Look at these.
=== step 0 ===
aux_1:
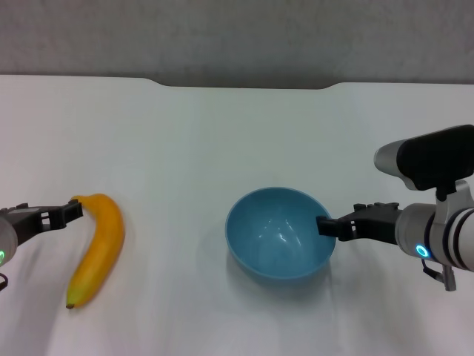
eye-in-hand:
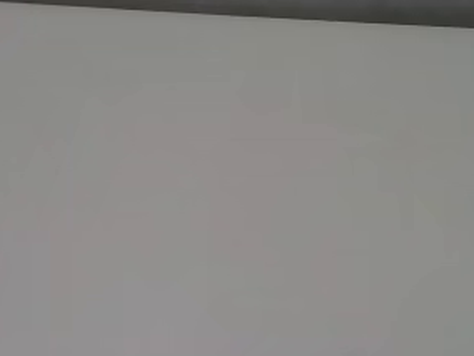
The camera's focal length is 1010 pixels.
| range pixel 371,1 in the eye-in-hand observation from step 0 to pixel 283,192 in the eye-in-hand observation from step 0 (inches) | 6 |
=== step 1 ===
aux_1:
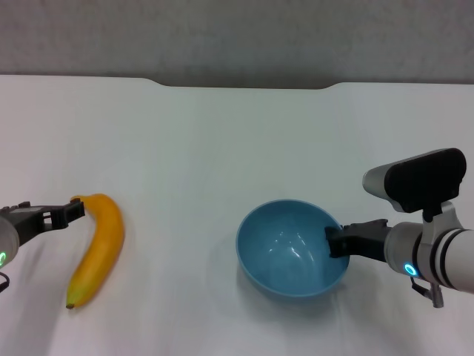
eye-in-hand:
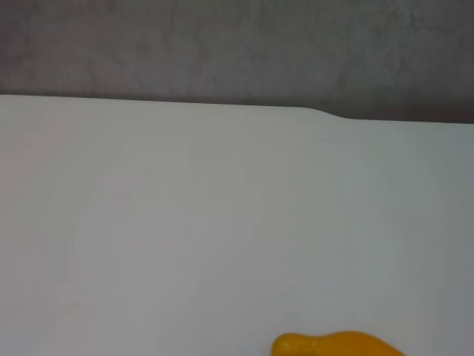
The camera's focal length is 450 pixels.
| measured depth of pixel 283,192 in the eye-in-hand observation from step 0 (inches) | 17 |
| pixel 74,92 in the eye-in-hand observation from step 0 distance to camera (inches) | 19 |
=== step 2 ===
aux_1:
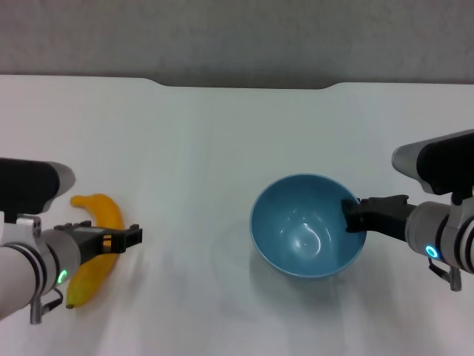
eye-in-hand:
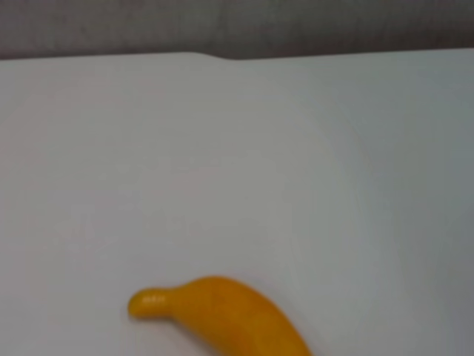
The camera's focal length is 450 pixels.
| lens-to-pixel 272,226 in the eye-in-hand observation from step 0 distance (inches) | 16 |
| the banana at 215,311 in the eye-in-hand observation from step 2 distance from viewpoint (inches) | 9 |
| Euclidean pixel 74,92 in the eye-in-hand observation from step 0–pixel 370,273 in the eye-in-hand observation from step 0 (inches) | 7 |
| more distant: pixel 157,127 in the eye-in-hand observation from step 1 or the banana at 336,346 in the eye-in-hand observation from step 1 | pixel 157,127 in the eye-in-hand observation from step 1 |
